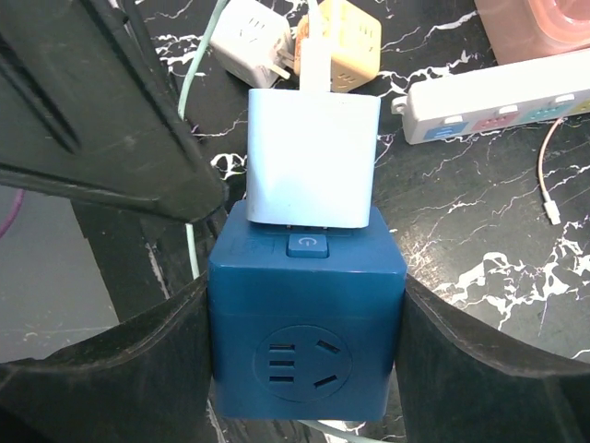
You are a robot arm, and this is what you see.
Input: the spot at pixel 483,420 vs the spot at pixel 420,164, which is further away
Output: It would be the spot at pixel 420,164.
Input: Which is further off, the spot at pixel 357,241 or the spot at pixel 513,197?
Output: The spot at pixel 513,197, I'd say.
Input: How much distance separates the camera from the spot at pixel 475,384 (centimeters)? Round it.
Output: I'd estimate 7 centimeters.
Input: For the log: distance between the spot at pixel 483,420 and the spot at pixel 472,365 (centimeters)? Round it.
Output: My estimate is 1 centimeter.
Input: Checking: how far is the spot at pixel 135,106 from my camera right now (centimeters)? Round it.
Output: It's roughly 9 centimeters from the lens.
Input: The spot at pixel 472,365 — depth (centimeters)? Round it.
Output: About 7 centimeters from the camera.
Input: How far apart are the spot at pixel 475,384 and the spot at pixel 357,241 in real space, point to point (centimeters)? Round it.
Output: It comes to 6 centimeters.
